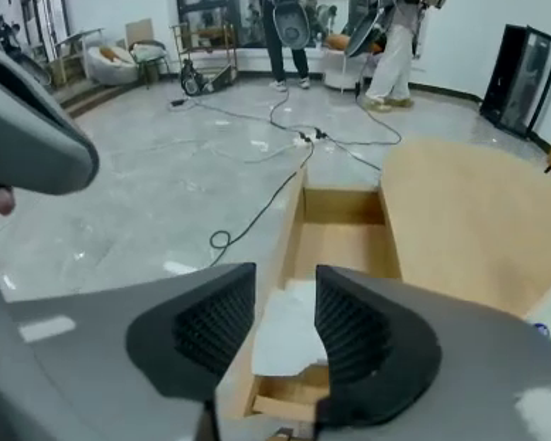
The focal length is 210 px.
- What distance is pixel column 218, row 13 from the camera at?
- ~1.9 m.
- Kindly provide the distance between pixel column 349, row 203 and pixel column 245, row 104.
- ~1.7 m.
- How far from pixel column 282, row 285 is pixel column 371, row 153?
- ~1.1 m.
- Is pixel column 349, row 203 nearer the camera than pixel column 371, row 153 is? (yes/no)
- Yes.
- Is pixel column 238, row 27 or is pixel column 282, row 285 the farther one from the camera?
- Pixel column 238, row 27.
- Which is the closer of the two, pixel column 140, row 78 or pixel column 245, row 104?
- Pixel column 245, row 104.
